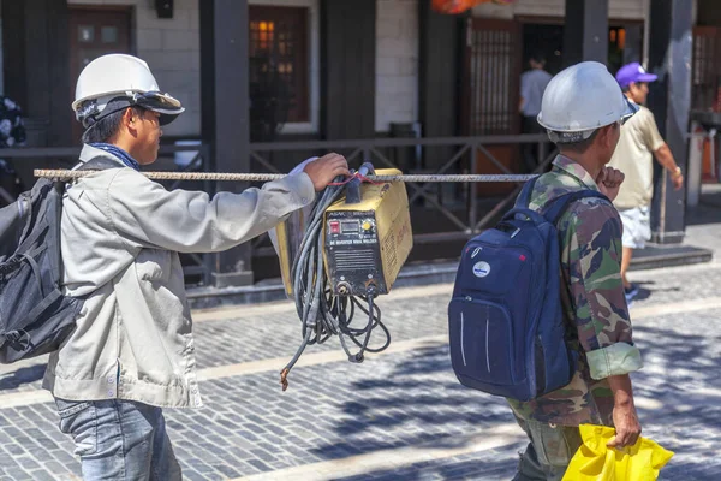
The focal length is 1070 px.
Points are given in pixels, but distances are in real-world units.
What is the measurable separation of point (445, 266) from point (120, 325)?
22.2 ft

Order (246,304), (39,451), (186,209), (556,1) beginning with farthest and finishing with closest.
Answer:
(556,1)
(246,304)
(39,451)
(186,209)

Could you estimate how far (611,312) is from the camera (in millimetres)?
3068

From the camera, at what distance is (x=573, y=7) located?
9.99 meters

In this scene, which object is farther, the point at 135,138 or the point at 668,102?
the point at 668,102

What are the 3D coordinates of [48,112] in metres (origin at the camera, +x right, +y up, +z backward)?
(-3.18, 1.31, -10.93)

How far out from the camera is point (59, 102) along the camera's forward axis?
1098 centimetres

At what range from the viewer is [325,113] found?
41.8 feet

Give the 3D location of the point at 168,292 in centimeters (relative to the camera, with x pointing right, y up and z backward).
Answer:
(-57, -16, -321)

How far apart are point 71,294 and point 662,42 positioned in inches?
340

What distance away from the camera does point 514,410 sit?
11.0 ft

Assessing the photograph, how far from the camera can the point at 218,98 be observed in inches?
334

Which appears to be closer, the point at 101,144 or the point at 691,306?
the point at 101,144

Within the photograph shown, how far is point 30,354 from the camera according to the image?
3.09 m

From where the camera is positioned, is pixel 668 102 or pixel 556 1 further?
pixel 556 1

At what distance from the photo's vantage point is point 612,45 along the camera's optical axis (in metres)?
15.9

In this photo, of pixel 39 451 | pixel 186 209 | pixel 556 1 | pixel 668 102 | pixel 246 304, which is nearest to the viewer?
pixel 186 209

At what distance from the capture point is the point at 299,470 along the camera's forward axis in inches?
201

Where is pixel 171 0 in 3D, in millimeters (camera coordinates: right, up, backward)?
(-2044, 2589, -11570)

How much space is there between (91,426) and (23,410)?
3066 mm

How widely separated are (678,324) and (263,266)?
3.70 meters

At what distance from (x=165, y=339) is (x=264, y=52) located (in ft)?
31.8

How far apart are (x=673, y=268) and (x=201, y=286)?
462 centimetres
